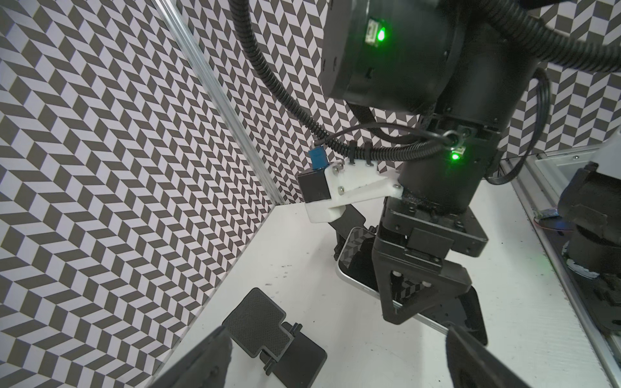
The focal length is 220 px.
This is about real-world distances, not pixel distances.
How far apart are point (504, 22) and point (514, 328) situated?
0.345 metres

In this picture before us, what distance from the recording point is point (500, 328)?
298mm

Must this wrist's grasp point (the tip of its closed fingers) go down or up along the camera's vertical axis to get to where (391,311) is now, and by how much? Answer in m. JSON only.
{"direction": "down", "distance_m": 0.029}

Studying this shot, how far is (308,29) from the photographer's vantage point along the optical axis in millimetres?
487

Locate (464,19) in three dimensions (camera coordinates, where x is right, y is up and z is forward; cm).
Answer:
(6.4, 8.4, 10.3)

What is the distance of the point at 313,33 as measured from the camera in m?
0.488

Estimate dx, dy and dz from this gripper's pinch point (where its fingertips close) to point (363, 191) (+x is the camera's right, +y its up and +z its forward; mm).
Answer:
(28, 63, 83)

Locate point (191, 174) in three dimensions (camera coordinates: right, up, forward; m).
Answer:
(-0.353, 0.080, 0.556)

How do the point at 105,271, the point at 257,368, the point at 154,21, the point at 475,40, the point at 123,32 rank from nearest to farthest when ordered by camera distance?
the point at 475,40
the point at 257,368
the point at 105,271
the point at 123,32
the point at 154,21

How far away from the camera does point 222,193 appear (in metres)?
0.631

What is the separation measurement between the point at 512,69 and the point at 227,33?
0.643 meters

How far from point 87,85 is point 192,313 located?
487 mm

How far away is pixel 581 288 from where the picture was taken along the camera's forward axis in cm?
29.7

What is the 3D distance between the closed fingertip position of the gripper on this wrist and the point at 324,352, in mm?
303

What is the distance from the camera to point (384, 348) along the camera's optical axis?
0.329m

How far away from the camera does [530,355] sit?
0.879 feet

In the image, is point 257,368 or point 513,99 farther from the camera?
point 257,368

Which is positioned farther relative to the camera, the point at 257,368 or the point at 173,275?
the point at 173,275

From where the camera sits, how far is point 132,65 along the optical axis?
455 millimetres

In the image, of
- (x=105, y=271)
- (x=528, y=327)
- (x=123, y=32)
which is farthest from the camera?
(x=123, y=32)

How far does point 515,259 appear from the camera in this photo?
0.358m

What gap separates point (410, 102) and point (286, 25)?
0.523 m

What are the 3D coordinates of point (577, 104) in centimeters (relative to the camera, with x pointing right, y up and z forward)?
(50.7, 20.1, 44.5)

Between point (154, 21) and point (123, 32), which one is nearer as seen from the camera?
point (123, 32)

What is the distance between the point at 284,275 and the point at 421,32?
494 mm

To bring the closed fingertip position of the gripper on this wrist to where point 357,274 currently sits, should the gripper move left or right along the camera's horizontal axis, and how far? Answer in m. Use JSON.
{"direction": "right", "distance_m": 0.025}

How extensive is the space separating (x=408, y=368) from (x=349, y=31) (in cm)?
36.1
